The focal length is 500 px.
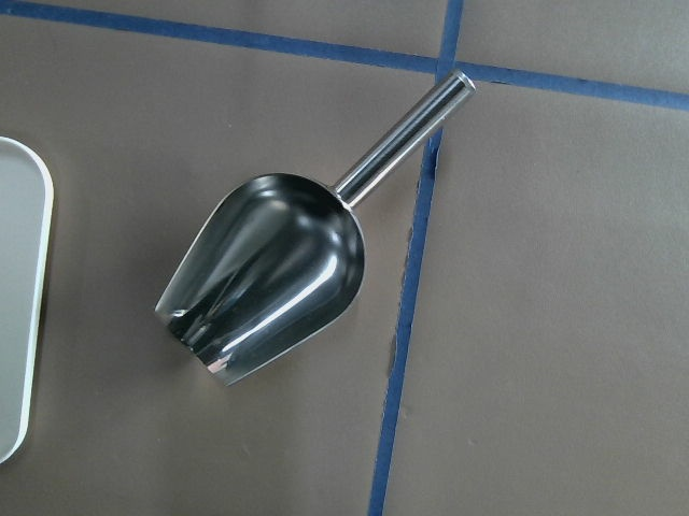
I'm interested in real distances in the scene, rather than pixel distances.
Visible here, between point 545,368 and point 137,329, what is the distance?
27.7 centimetres

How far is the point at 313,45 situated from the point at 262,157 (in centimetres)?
8.0

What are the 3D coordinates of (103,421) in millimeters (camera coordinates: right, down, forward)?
(-166, 114, 341)

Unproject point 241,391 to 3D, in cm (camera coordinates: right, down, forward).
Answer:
(-7.0, 9.3, 33.8)

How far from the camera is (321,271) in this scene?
0.302 metres

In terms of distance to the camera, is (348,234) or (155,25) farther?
(155,25)

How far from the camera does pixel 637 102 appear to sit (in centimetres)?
32.1

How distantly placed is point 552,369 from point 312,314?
166mm

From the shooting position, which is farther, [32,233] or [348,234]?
[32,233]

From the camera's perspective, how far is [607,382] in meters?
0.333

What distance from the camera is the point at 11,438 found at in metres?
0.335

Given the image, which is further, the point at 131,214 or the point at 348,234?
the point at 131,214

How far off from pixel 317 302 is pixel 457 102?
0.464ft

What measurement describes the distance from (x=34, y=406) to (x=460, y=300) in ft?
0.984

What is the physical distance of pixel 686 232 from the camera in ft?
1.070

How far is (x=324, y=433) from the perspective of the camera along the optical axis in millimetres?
339

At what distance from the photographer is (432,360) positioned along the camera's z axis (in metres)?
0.334

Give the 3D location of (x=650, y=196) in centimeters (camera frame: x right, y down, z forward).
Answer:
(20.1, -3.9, 32.5)

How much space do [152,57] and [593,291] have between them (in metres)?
0.330

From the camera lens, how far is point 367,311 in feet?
1.095

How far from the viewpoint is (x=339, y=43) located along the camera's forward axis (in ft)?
1.058
